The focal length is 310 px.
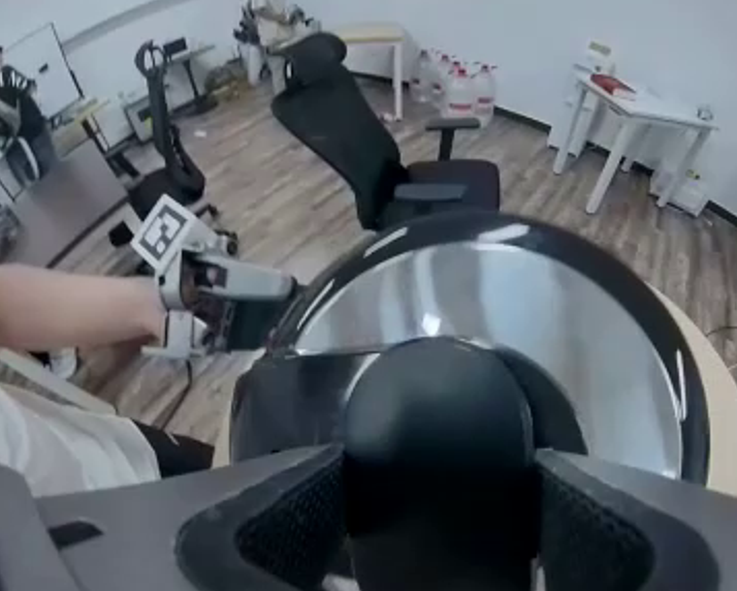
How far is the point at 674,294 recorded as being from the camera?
1271 millimetres

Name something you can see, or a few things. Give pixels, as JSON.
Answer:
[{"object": "lid", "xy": [603, 329]}]

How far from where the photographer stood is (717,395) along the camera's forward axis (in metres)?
0.35

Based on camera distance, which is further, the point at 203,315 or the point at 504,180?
the point at 504,180

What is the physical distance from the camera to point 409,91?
3219 millimetres

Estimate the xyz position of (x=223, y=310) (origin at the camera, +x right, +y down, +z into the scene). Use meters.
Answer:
(-0.155, 0.016, 0.332)

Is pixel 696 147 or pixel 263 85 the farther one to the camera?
pixel 263 85

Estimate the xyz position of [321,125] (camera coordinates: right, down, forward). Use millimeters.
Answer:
(-186, -596, 1042)

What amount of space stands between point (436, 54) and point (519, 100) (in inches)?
39.51

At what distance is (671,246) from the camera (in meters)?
1.47

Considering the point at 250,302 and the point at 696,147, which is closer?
the point at 250,302

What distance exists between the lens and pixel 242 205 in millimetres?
2205

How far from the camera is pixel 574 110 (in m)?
1.64

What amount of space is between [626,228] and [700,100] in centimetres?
130.3

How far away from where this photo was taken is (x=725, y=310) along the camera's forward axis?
1.12 meters

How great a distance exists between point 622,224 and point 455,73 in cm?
192.4

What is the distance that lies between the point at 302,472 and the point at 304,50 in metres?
1.31

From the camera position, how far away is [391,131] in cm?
267.3
